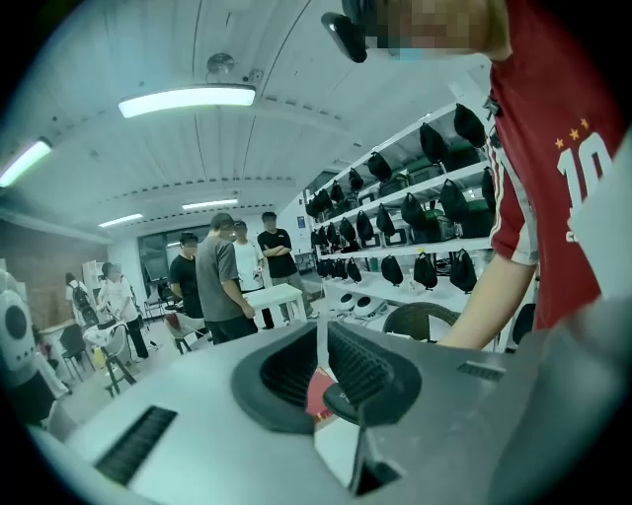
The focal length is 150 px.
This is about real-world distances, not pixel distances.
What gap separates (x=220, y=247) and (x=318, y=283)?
3046mm

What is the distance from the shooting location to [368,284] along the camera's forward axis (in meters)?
1.576

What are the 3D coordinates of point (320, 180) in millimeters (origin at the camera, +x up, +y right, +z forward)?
(2656, 44, 5342)

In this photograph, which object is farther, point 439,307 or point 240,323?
point 240,323

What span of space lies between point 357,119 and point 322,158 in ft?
3.284

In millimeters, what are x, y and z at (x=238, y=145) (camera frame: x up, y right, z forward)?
(1585, -1210, 1801)

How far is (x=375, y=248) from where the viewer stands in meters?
1.516

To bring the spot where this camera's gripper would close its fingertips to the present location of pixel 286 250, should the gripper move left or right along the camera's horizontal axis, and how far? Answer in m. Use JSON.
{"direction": "left", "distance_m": 0.484}

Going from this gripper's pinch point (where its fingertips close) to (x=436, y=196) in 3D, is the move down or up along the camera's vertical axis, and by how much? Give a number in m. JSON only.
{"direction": "up", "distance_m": 0.527}

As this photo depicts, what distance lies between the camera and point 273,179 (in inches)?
123.55

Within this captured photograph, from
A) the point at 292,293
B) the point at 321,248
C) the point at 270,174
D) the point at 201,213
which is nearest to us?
the point at 292,293

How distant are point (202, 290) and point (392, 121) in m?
3.350

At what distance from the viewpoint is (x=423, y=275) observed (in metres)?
0.869

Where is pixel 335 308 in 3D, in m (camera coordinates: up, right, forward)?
(-0.844, 0.234, 2.101)

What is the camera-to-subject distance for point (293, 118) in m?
1.391

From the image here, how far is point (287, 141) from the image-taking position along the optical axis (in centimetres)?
202.0

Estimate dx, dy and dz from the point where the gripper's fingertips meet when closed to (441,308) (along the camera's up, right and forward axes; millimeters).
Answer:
(-318, 783, 659)

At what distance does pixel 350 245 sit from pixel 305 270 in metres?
3.396

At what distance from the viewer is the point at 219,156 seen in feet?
6.174

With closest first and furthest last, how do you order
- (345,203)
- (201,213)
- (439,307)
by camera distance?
(439,307), (345,203), (201,213)

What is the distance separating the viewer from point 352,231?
1.477 m

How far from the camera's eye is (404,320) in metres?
0.863

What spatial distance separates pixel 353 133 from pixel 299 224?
351.9cm

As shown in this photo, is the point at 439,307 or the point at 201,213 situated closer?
the point at 439,307

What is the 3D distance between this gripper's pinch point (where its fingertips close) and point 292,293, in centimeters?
140.3

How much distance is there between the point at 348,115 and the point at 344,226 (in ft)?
5.495
